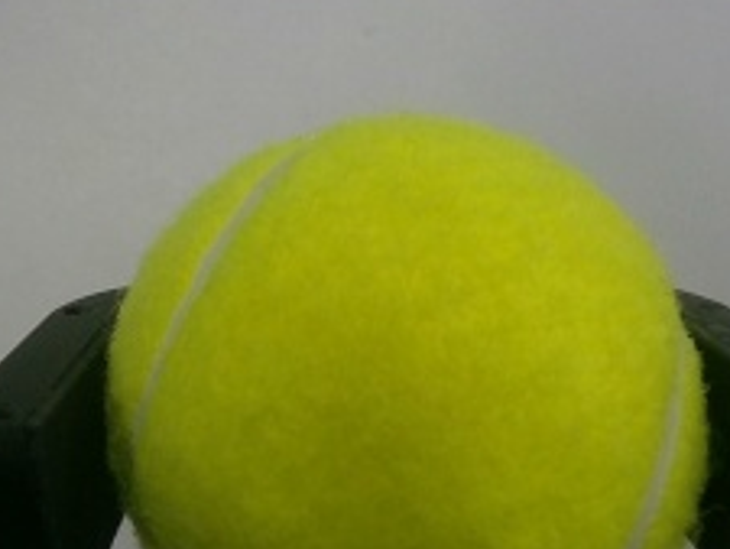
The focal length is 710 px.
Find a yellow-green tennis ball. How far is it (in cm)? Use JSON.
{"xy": [407, 430], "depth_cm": 6.4}
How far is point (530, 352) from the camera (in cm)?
6.6
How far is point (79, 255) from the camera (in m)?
0.202
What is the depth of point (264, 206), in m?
0.072
